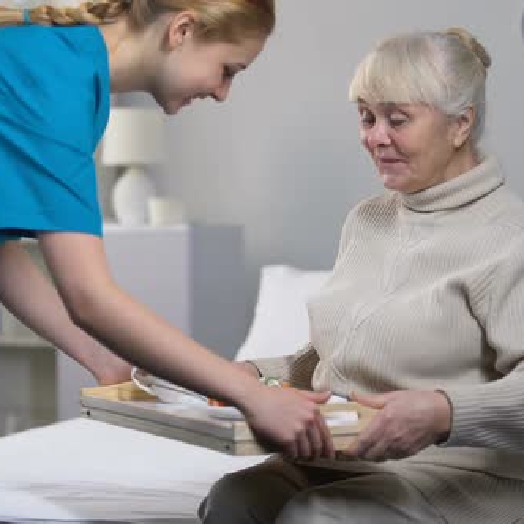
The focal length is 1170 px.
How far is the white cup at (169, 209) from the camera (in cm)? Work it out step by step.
Edges: (147, 211), (186, 211)
Physical span ~ 12.9 cm
Span in the image = 186 - 147 = 39 px
Distance = focal length * physical span / span in the image = 1170 * 12.9 / 39 = 387.0 cm
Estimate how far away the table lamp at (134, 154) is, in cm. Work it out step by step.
Edges: (136, 107), (128, 226)
Physical span ~ 40.3 cm
Span in the image = sqrt((136 - 128)**2 + (226 - 107)**2) = 119 px
Distance = focal length * physical span / span in the image = 1170 * 40.3 / 119 = 396.2 cm
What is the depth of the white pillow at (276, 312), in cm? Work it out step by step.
Edges: (291, 266), (264, 358)
Physical span ~ 26.0 cm
Span in the image = sqrt((291 - 264)**2 + (358 - 266)**2) = 96 px
Distance = focal length * physical span / span in the image = 1170 * 26.0 / 96 = 316.9 cm
